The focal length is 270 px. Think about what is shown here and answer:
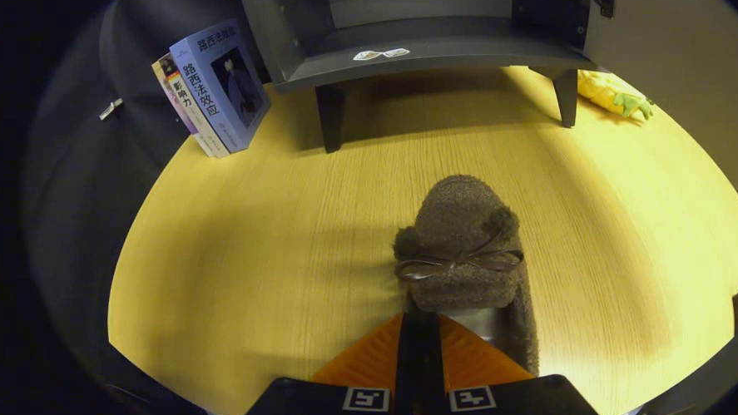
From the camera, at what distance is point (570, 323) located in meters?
0.151

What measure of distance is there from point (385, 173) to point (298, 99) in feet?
1.095

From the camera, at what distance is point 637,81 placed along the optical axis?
0.125 meters

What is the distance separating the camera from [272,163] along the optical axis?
0.371 metres

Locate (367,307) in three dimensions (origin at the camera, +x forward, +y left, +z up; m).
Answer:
(0.208, 0.004, -0.092)

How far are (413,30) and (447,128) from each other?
0.188 meters

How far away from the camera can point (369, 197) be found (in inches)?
11.19

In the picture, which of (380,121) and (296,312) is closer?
(296,312)

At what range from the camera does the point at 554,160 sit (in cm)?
25.7

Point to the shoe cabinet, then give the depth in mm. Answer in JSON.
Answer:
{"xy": [416, 2], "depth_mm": 383}

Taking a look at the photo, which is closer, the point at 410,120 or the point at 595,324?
the point at 595,324

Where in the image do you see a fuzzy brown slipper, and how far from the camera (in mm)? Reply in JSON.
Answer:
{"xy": [461, 248], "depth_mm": 140}

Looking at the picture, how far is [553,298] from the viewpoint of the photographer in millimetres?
169

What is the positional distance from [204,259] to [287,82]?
0.248 m

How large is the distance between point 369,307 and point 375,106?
0.338m

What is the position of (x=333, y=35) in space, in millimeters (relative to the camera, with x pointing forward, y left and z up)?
(386, 81, 341)

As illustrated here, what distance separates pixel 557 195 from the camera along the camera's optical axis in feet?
0.747

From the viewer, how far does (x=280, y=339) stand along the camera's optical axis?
205 millimetres

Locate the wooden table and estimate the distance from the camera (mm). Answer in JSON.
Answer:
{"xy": [258, 260], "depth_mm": 265}

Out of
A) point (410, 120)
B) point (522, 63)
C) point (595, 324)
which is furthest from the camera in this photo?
point (410, 120)
